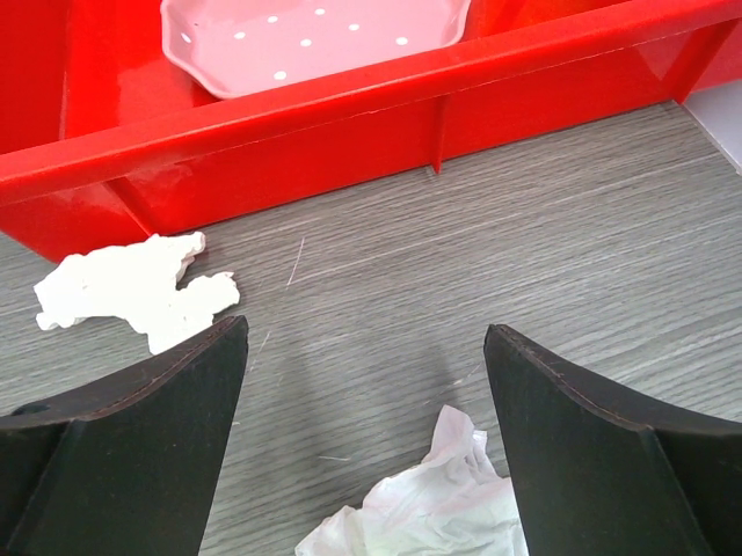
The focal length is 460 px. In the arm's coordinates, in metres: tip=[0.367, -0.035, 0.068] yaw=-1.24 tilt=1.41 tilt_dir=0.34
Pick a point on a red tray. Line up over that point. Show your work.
Red tray: at (119, 153)
Spot straight below the gripper: (374, 380)
Offset right in the picture ≈ -0.085 m
Offset up in the picture ≈ 0.059 m
Picture right, in the arm's axes = (cos(yaw), sin(yaw)) = (cos(-1.24), sin(-1.24)) = (0.325, -0.946)
Picture up, in the arm's axes = (-sin(yaw), cos(yaw)) = (0.946, 0.325)
Move = offset right × picture right + offset up × picture up = -0.085 × (0.325, -0.946) + 0.059 × (0.946, 0.325) = (0.028, 0.100) m
Target = tip + move = (0.367, -0.035) + (0.028, 0.100) = (0.395, 0.065) m
Distance to move = √(0.028² + 0.100²) = 0.104 m
Lined up to begin with (within 0.02 m)? 0.104 ≥ 0.02, so no
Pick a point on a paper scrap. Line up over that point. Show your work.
Paper scrap: at (128, 283)
Spot straight below the gripper: (374, 380)
Offset right in the picture ≈ -0.107 m
Offset up in the picture ≈ 0.038 m
Picture right, in the arm's axes = (cos(yaw), sin(yaw)) = (cos(-1.24), sin(-1.24)) = (0.325, -0.946)
Picture up, in the arm's axes = (-sin(yaw), cos(yaw)) = (0.946, 0.325)
Move = offset right × picture right + offset up × picture up = -0.107 × (0.325, -0.946) + 0.038 × (0.946, 0.325) = (0.001, 0.114) m
Target = tip + move = (0.367, -0.035) + (0.001, 0.114) = (0.368, 0.079) m
Distance to move = √(0.001² + 0.114²) = 0.114 m
Lined up to begin with (within 0.02 m)? 0.114 ≥ 0.02, so no
